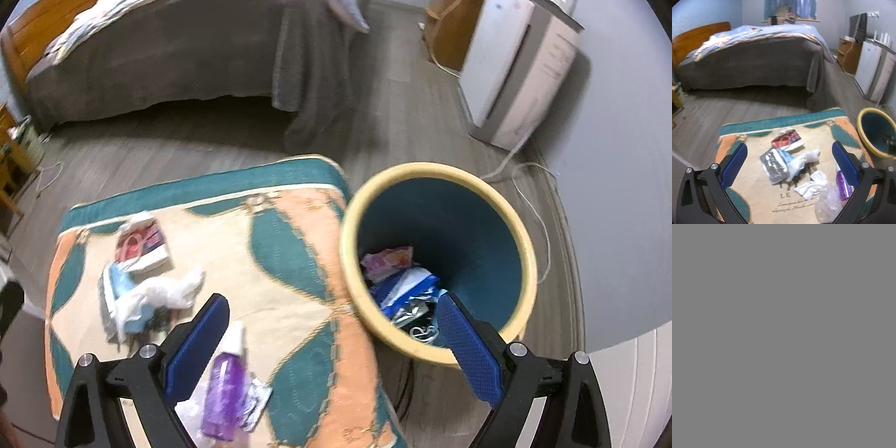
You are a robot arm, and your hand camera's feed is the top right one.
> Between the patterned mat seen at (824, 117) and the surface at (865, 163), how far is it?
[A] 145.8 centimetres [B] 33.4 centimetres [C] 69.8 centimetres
B
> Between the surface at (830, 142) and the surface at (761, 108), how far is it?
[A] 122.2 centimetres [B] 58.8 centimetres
B
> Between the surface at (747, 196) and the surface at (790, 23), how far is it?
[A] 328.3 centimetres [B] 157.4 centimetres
A
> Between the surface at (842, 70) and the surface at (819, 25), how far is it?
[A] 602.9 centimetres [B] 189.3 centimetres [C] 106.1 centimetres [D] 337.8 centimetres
B
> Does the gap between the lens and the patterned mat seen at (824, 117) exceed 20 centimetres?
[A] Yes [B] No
A
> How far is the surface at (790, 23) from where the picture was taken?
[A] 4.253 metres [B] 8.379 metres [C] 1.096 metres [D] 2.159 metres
D
